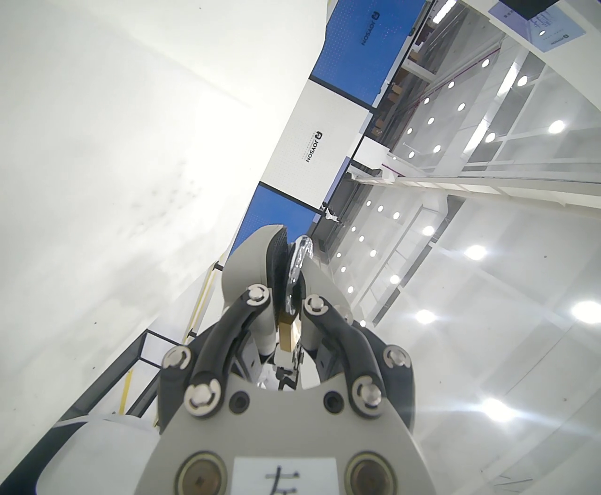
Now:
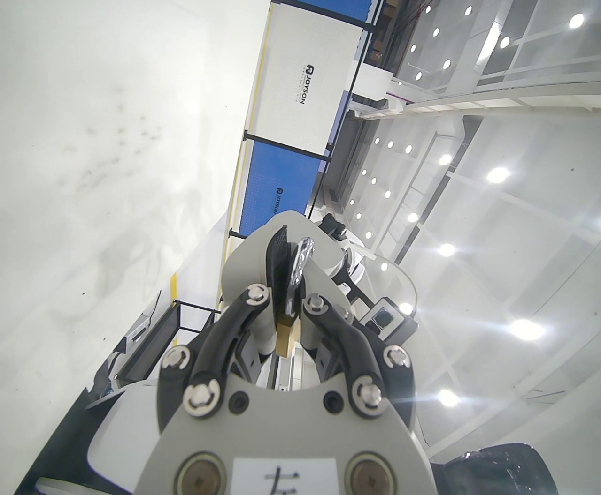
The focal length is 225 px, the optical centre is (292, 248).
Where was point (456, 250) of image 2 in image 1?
[433, 317]
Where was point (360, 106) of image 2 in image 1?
[357, 171]
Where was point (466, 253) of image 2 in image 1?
[442, 322]
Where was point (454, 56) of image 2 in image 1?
[444, 142]
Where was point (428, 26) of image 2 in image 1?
[425, 114]
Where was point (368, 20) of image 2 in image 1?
[374, 104]
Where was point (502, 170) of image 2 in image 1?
[480, 249]
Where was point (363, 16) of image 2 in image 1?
[370, 100]
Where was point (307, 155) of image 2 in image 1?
[304, 207]
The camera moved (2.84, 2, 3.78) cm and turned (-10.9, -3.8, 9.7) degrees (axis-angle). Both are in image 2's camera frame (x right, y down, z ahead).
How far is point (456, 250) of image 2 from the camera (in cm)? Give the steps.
In image 1: (433, 317)
Lens distortion: small
Corrected for the turn = (433, 317) rotated by (10.9, 3.8, -9.7) degrees = (456, 249)
Shift in y = 249 - 250 = -1 px, too small to triangulate
Estimated depth ~ 704.1 cm
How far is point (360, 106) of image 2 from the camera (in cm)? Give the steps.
In image 1: (357, 171)
Lens distortion: small
Corrected for the turn = (357, 171) rotated by (10.9, 3.8, -9.7) degrees = (361, 104)
Shift in y = 104 - 106 = -2 px, too small to triangulate
Estimated depth ~ 946.6 cm
